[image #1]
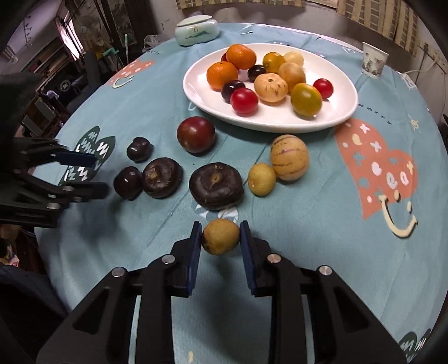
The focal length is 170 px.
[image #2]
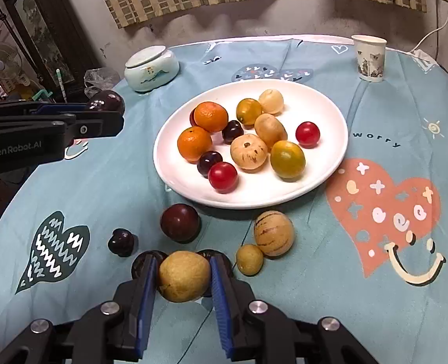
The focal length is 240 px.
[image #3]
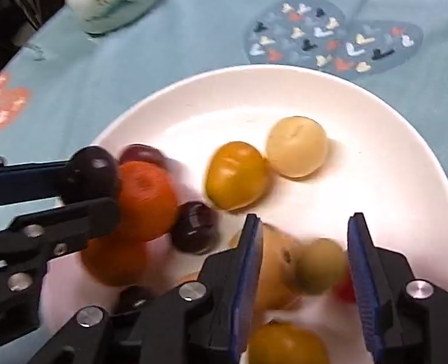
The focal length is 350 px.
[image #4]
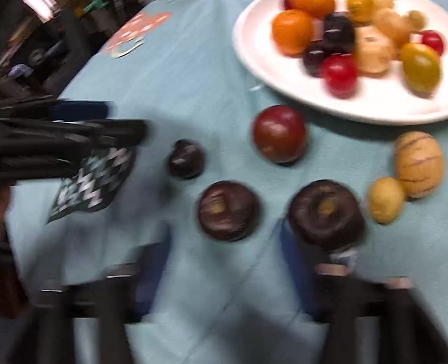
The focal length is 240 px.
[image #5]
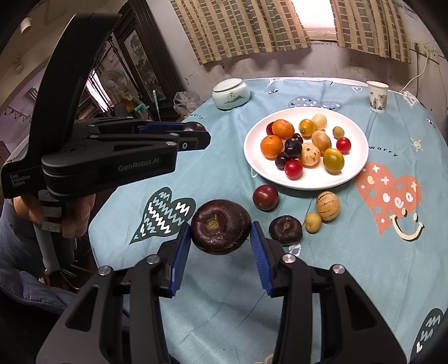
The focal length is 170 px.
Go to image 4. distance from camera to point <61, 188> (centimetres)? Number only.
25.0
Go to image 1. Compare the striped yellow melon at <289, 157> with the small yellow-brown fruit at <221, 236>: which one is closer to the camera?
small yellow-brown fruit
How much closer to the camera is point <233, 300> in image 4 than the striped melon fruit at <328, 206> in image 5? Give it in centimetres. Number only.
5.6
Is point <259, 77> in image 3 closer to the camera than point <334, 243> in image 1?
No
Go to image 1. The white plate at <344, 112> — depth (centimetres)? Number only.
15.2
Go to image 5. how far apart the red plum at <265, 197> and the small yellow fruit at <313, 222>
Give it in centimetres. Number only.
8.1
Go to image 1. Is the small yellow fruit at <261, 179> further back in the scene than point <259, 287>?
Yes
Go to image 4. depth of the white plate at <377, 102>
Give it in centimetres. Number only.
14.8
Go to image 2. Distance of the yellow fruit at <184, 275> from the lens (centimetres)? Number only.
10.2
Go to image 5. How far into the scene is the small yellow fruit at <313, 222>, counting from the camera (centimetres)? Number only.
20.5
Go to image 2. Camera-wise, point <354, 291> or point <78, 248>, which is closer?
point <354, 291>
